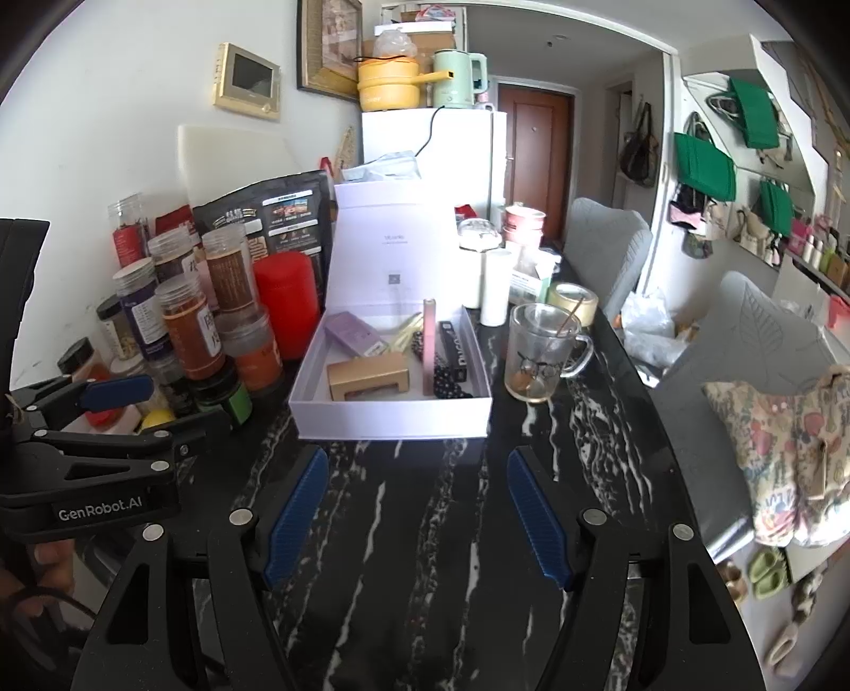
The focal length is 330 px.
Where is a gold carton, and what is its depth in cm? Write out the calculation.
Position in the image: (367, 375)
Edges: (327, 380), (409, 370)
Size in pixels = √((409 - 327)² + (380 - 370)²) = 83 px
Actual size ≈ 10.3 cm
Depth = focal length × actual size / size in pixels = 330 × 10.3 / 83 = 41.0 cm
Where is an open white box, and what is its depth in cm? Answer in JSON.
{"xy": [393, 420], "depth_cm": 35.1}
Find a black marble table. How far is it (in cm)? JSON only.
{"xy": [425, 532], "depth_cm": 27.6}
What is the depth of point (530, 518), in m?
0.089
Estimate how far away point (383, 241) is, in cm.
54.7
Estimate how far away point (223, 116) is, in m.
0.421
